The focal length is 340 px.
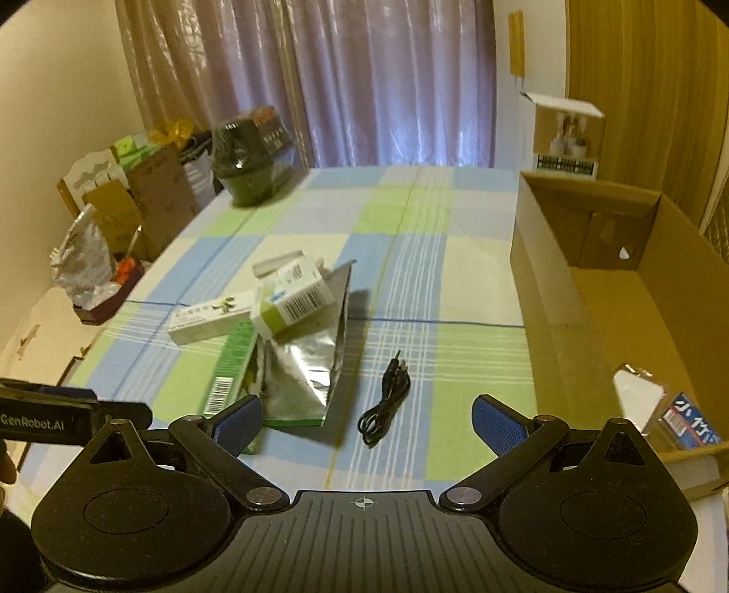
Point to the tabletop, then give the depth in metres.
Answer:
[410, 215], 0.528 metres

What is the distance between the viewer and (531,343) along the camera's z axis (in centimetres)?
30.9

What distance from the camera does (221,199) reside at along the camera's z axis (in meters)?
0.68

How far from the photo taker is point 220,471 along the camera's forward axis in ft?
0.21

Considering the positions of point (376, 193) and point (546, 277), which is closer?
point (546, 277)

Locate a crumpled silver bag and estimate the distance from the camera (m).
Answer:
[84, 265], 0.900 m

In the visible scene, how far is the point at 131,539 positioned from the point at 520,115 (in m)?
0.70

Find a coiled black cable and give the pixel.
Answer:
[387,402]

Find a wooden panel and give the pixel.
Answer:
(638, 91)

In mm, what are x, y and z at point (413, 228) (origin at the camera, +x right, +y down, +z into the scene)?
(77, -133, 501)

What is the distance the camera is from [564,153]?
0.45 metres

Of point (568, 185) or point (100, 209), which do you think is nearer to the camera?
point (568, 185)

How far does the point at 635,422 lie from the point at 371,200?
521 mm

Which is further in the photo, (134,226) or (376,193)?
(134,226)

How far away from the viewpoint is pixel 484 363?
1.040 ft

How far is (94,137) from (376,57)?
1.50 m

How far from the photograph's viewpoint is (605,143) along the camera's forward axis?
529 millimetres

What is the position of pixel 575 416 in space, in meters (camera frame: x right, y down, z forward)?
(0.135, 0.063, 0.180)

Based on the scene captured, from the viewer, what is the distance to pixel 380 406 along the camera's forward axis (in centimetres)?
27.6

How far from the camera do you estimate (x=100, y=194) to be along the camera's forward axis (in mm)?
911

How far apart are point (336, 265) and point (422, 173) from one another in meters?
0.34

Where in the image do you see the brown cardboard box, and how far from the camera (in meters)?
(606, 301), 0.345 meters
